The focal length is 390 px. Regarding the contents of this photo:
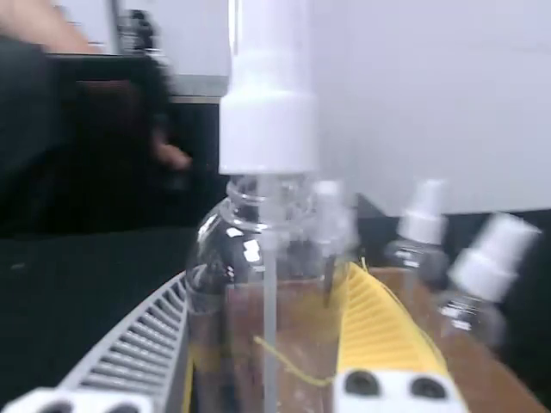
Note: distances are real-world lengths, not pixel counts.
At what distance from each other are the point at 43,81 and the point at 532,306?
59.6 centimetres

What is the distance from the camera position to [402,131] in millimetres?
1115

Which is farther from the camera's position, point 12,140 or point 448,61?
point 448,61

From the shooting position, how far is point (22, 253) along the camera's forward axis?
400mm

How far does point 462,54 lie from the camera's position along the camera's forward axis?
90.6cm

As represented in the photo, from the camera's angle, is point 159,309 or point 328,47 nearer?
point 159,309

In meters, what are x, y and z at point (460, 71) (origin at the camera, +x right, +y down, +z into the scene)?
(0.453, -0.300, 0.918)

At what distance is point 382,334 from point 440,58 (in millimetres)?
1032

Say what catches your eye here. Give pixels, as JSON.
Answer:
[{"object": "bottle", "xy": [257, 283]}]

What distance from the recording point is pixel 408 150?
110.4 centimetres

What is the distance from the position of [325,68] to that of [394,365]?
1478 millimetres

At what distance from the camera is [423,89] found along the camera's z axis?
3.369 ft

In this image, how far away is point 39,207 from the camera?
52.0cm

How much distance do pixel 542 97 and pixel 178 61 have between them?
1528mm

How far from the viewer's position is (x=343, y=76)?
135.8 cm

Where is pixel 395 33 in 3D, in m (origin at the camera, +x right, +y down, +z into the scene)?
(0.362, -0.468, 1.099)

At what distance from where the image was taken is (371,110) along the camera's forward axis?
123.6 cm

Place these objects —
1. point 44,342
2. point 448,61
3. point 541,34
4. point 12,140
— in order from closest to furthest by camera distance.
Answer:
1. point 44,342
2. point 12,140
3. point 541,34
4. point 448,61
